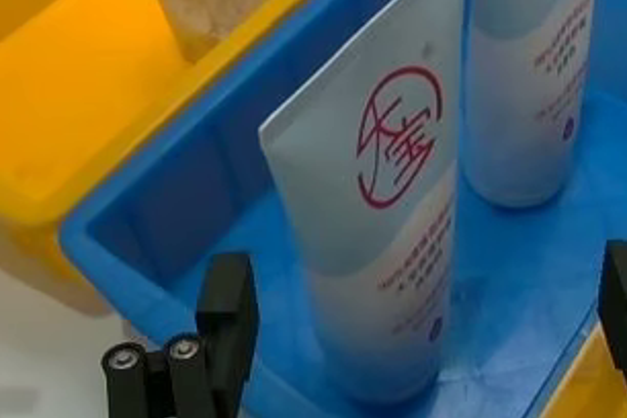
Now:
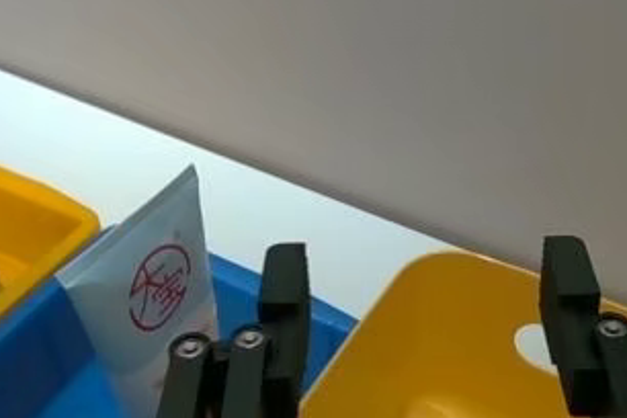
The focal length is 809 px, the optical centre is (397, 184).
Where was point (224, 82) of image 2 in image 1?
out of view
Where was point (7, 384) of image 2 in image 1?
hidden
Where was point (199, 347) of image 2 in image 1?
on the gripper
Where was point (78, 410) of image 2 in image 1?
hidden
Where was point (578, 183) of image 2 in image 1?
out of view
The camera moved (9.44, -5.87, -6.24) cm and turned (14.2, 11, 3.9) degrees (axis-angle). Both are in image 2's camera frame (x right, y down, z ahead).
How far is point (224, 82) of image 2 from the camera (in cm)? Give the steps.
Same point in image 1: out of view, so can't triangulate
Depth ≈ 56.1 cm
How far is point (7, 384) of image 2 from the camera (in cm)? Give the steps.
Same point in image 1: hidden, so can't triangulate
Depth ≈ 40.3 cm
